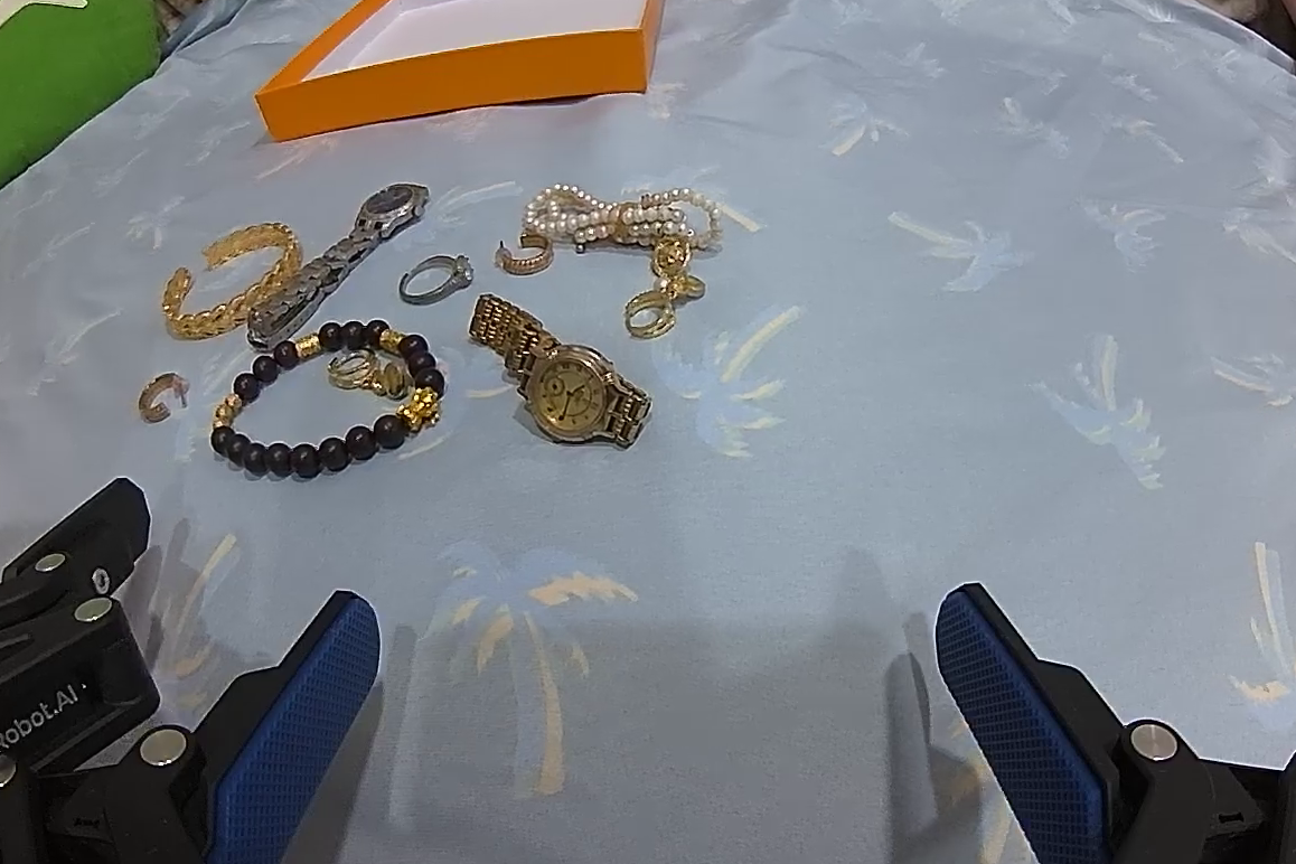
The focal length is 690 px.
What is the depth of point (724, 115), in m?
0.277
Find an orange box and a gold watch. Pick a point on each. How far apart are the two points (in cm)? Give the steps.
Orange box: pixel (564, 20), depth ≈ 37.9 cm
Gold watch: pixel (576, 394), depth ≈ 16.0 cm
Difference in the image plane ≈ 24.0 cm
Depth difference = 37.9 - 16.0 = 21.9 cm
Total distance = sqrt(difference in the image plane^2 + depth difference^2) = sqrt(24.0^2 + 21.9^2) = 32.5 cm
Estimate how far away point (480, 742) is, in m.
0.116
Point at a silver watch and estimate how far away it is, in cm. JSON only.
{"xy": [390, 207], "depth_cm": 23.2}
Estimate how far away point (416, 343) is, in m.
0.184
